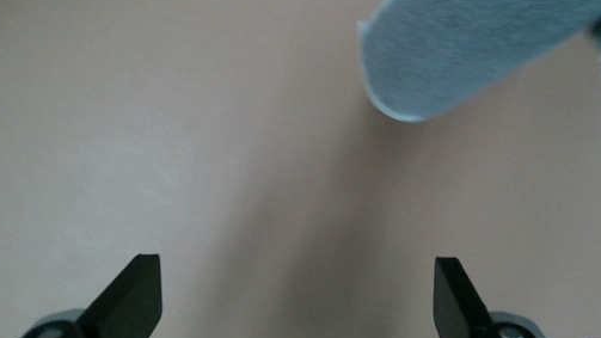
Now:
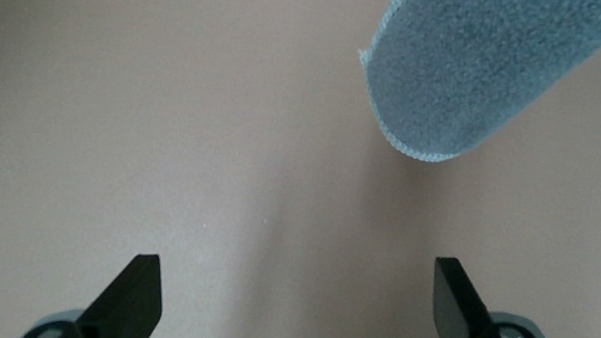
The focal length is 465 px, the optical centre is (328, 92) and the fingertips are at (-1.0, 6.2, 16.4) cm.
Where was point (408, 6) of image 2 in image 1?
out of view
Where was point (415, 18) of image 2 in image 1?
[411, 3]
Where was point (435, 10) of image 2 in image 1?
out of view
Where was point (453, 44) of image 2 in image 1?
[437, 29]
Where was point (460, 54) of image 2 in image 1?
[441, 37]
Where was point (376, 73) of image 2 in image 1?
[371, 42]
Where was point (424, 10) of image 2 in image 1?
out of view
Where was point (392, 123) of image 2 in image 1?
[376, 85]
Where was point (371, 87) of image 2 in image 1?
[364, 53]
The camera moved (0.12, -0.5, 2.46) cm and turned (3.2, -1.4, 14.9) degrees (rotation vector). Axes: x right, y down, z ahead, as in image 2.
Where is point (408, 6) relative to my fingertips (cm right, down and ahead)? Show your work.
In image 1: out of view, so can't triangulate
Estimated depth ≈ 17.2 cm
Right of the camera = (x − centre x) × depth / focal length = (408 − 328) × 17.2 / 465 = 3.0 cm
Down from the camera = (y − centre y) × depth / focal length = (6 − 92) × 17.2 / 465 = -3.2 cm
Offset = (right, down, depth) − fingertips = (3.0, -3.2, 17.2) − (-1.0, 6.2, 16.4) = (4.0, -9.4, 0.8) cm
Between the fingers? no
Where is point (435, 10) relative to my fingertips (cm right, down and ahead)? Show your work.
In image 1: out of view, so can't triangulate
Estimated depth ≈ 17.0 cm
Right of the camera = (x − centre x) × depth / focal length = (435 − 328) × 17.0 / 465 = 3.9 cm
Down from the camera = (y − centre y) × depth / focal length = (10 − 92) × 17.0 / 465 = -3.0 cm
Offset = (right, down, depth) − fingertips = (3.9, -3.0, 17.0) − (-1.0, 6.2, 16.4) = (4.9, -9.2, 0.6) cm
Between the fingers? no
